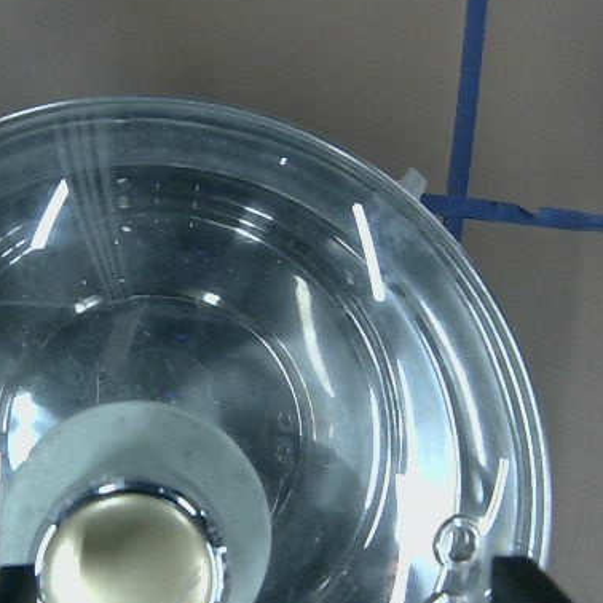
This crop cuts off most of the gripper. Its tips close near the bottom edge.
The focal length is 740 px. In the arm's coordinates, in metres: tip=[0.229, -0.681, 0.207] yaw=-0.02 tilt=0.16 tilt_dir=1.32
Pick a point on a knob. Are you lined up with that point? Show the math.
Knob: at (130, 570)
Spot straight below the gripper: (249, 545)
Gap right in the picture ≈ -0.028 m
Gap up in the picture ≈ 0.001 m
Picture right, in the arm's axes = (cos(yaw), sin(yaw)) = (cos(-0.02), sin(-0.02)) = (1.000, -0.020)
Picture up, in the arm's axes = (-sin(yaw), cos(yaw)) = (0.020, 1.000)
Move = gap right × picture right + gap up × picture up = -0.028 × (1.000, -0.020) + 0.001 × (0.020, 1.000) = (-0.028, 0.002) m
Target = tip + move = (0.229, -0.681) + (-0.028, 0.002) = (0.201, -0.679) m
Distance to move = √((-0.028)² + 0.002²) = 0.028 m
Lined up (within 0.02 m)? 0.028 ≥ 0.02, so no
